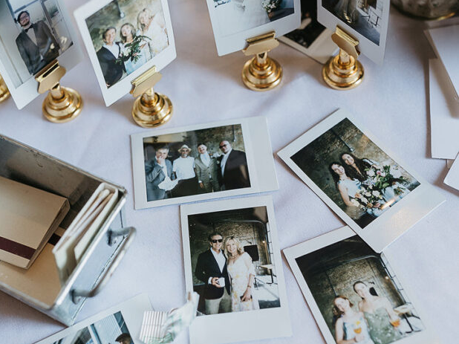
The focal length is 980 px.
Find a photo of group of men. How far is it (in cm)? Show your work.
Position in the image: (195, 163)
Endpoints: (145, 171), (245, 154)
Apparent size = √((245 − 145)² + (171 − 154)²) = 101 px
Physical size ≈ 5.8 cm
Depth = focal length × physical size ÷ apparent size = 980 × 5.8 ÷ 101 = 56.3 cm
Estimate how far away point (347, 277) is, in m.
0.522
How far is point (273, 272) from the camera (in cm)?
52.6
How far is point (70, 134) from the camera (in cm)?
58.9
